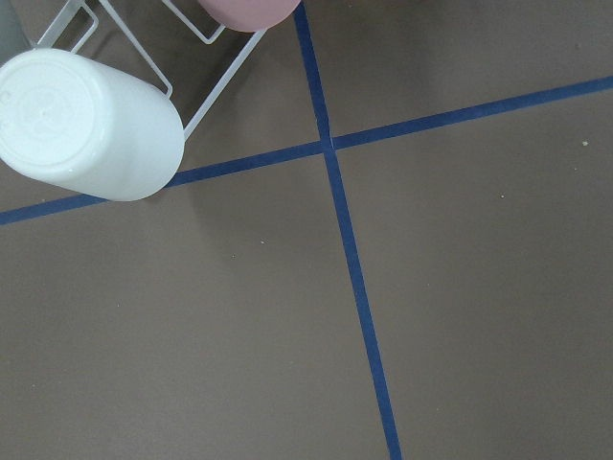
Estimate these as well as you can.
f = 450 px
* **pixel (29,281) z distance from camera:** 36.0 centimetres
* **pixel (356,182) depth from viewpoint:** 35.2 centimetres
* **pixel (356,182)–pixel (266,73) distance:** 11.1 centimetres
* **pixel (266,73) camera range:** 34.9 centimetres
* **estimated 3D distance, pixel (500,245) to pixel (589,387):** 13.7 centimetres
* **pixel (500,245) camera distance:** 35.3 centimetres
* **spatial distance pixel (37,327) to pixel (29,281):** 3.8 centimetres
